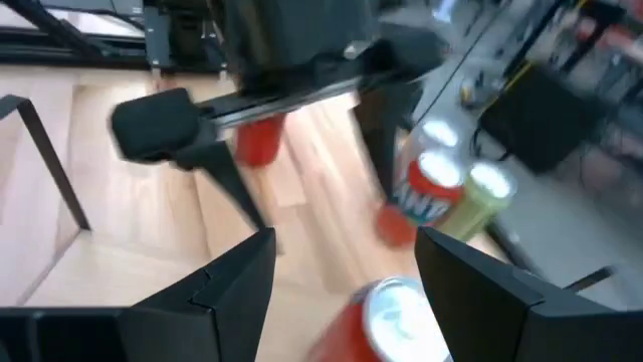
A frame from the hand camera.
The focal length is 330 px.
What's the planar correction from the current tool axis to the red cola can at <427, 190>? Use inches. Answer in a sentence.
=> In the gripper's own frame, pointing the fingers straight at the red cola can at <427, 190> calls for a shift of 4.1 in right and 2.8 in down.
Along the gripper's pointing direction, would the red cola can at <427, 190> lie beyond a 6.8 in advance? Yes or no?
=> yes
